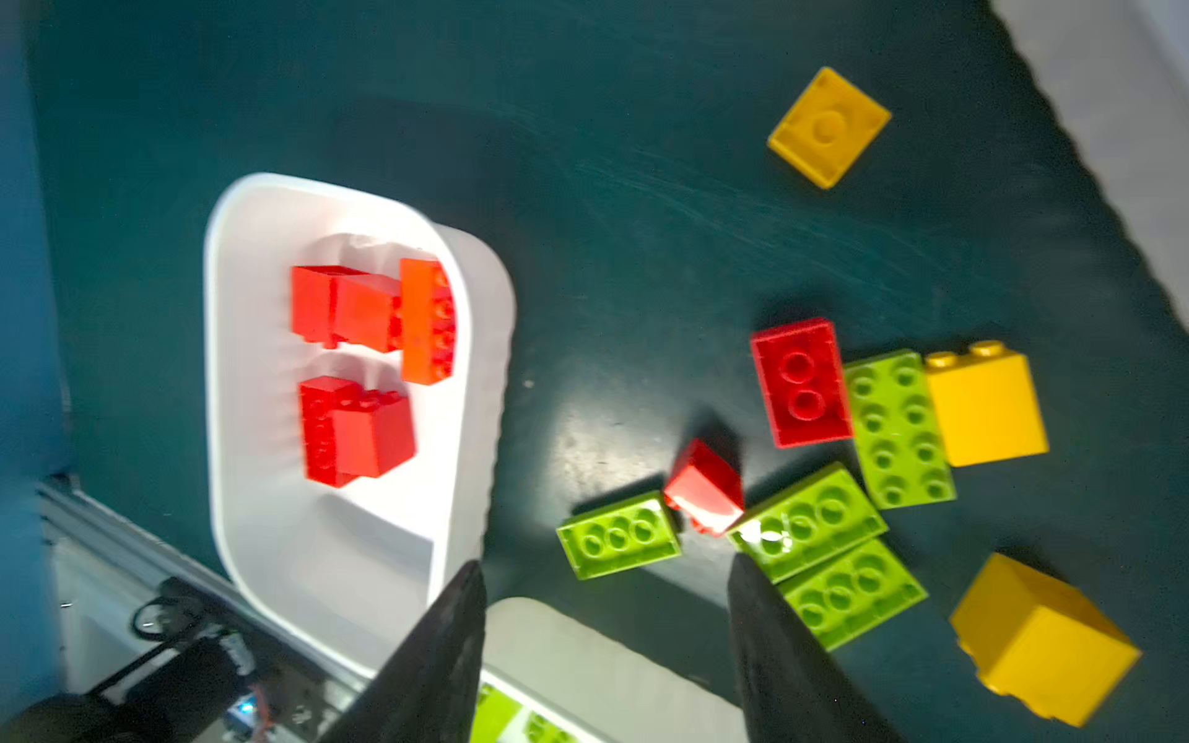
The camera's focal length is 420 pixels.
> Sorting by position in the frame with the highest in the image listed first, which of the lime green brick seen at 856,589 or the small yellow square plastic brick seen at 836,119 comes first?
The small yellow square plastic brick.
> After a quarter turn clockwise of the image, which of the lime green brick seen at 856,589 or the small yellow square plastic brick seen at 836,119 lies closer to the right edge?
The small yellow square plastic brick.
